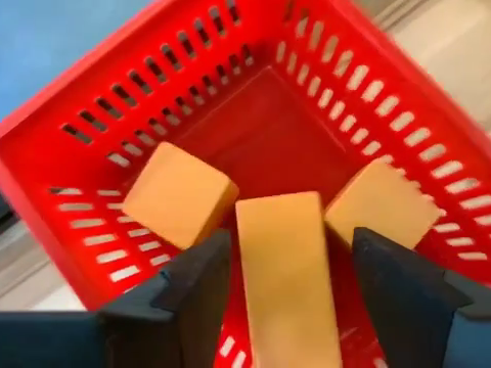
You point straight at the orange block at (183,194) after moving 0.039 metres to the left and 0.013 metres up.
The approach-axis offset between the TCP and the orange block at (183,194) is 0.013 metres.
